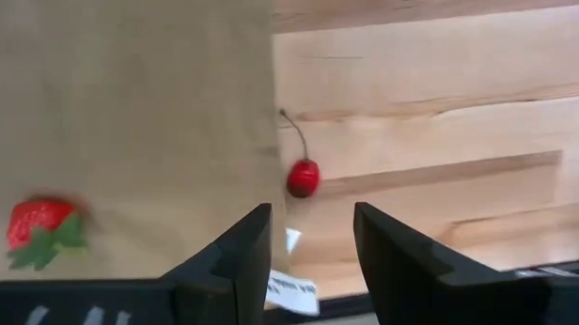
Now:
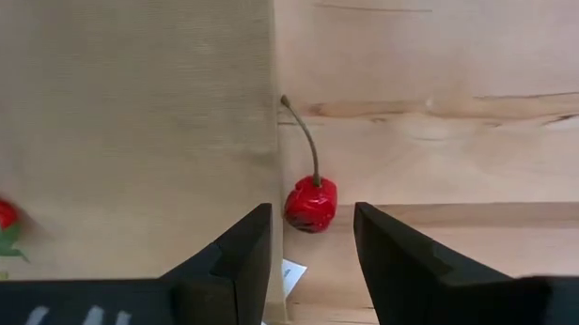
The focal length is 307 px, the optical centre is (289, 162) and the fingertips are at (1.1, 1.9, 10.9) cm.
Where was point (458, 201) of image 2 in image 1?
[392, 169]
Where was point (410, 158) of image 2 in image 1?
[360, 143]
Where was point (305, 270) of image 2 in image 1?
[300, 235]
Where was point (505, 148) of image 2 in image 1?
[413, 133]
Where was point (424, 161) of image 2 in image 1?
[368, 145]
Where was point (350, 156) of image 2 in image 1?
[325, 144]
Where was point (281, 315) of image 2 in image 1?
[285, 268]
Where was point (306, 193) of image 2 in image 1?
[300, 171]
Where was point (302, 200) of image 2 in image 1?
[297, 176]
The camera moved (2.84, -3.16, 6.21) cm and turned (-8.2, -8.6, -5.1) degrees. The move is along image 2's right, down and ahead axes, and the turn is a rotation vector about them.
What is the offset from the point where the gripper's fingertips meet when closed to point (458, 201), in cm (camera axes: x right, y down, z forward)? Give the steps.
Match in image 1: (392, 169)
Lens distortion: small
With the camera's turn undone = (392, 169) rotated by (8.2, 8.6, 5.1) degrees = (448, 136)
Disparity in y = 136 - 201 = -65 px
Pixels from centre = 136 - 162 = -26 px
Depth = (focal length · move down - pixels from centre · move ahead) / disparity = (307 · (-3.16) - (-26) · 6.21) / (-65) = (-970.12 - (-161.46)) / (-65) = -808.66 / (-65) = 12.4 cm
Right of the camera = (x - centre x) · depth / focal length = (458 - 289) · 12.4 / 307 = 6.8 cm
Down from the camera = (y - centre y) · depth / focal length = (201 - 162) · 12.4 / 307 = 1.6 cm
From the fingertips = (right, down, depth) - fingertips = (6.8, 1.6, 12.4) - (1.1, 1.9, 10.9) = (5.7, -0.3, 1.5) cm
Between the fingers? no
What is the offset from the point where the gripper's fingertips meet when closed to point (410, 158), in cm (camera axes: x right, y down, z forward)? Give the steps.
Match in image 1: (360, 143)
Lens distortion: small
With the camera's turn undone = (360, 143) rotated by (8.2, 8.6, 5.1) degrees = (416, 105)
Disparity in y = 105 - 158 = -53 px
Pixels from centre = 105 - 162 = -57 px
Depth = (focal length · move down - pixels from centre · move ahead) / disparity = (307 · (-3.16) - (-57) · 6.21) / (-53) = (-970.12 - (-353.97)) / (-53) = -616.15 / (-53) = 11.6 cm
Right of the camera = (x - centre x) · depth / focal length = (410 - 289) · 11.6 / 307 = 4.6 cm
Down from the camera = (y - centre y) · depth / focal length = (158 - 162) · 11.6 / 307 = -0.2 cm
From the fingertips = (right, down, depth) - fingertips = (4.6, -0.2, 11.6) - (1.1, 1.9, 10.9) = (3.5, -2.1, 0.7) cm
Between the fingers? maybe
